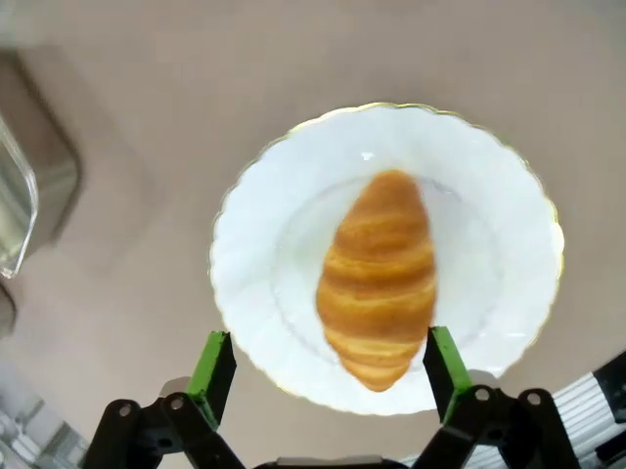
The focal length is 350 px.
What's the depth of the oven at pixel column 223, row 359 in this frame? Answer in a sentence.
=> There isn't an oven in this view.
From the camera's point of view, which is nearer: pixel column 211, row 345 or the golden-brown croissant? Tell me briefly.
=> Closer: pixel column 211, row 345
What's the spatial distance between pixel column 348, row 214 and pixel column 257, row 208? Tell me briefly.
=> Just about 2.0 in.
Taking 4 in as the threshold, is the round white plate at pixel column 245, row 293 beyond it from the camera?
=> Yes.
